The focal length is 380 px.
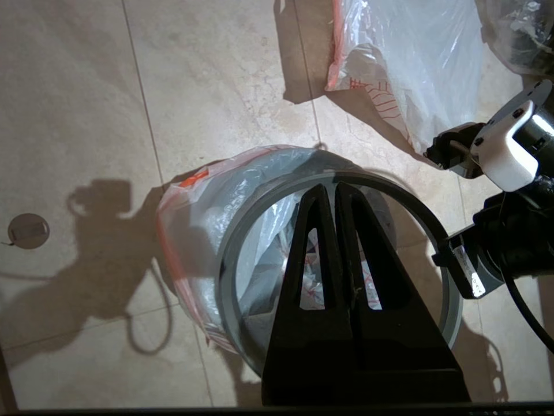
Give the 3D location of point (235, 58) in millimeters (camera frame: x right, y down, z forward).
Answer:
(-79, -281, 717)

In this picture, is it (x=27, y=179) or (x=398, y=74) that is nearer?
(x=398, y=74)

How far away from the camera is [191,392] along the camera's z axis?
701mm

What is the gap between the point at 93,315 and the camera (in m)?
0.668

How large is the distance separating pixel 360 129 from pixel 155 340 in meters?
0.561

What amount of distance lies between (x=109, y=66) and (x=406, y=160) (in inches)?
23.42

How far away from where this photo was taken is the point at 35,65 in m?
0.656

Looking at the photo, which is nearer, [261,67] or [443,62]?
[443,62]

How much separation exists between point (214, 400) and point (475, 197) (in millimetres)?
695

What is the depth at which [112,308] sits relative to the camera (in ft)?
2.211

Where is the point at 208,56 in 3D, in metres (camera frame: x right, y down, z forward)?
(-0.128, -0.279, 0.708)

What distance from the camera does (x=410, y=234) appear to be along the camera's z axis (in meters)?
0.794

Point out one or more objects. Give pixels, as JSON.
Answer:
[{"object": "ring", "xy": [224, 272]}]

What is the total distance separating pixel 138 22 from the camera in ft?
2.246

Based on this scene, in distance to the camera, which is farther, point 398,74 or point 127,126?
point 127,126

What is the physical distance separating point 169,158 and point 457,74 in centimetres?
52.5

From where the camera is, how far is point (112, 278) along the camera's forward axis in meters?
0.674

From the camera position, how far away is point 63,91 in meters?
0.664
